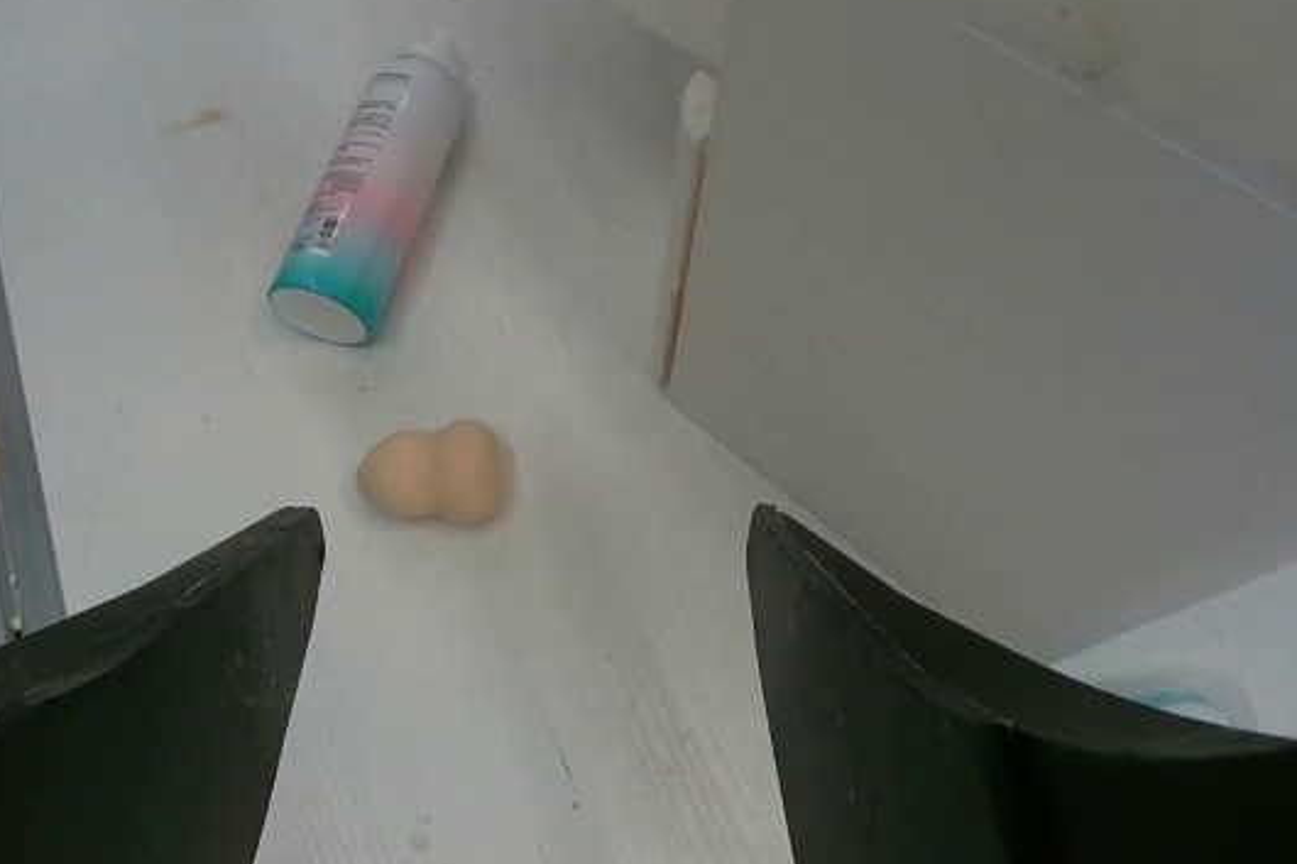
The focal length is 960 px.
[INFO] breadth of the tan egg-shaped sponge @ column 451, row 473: 3cm
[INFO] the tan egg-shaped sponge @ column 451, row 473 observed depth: 35cm
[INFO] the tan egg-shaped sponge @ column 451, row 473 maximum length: 6cm
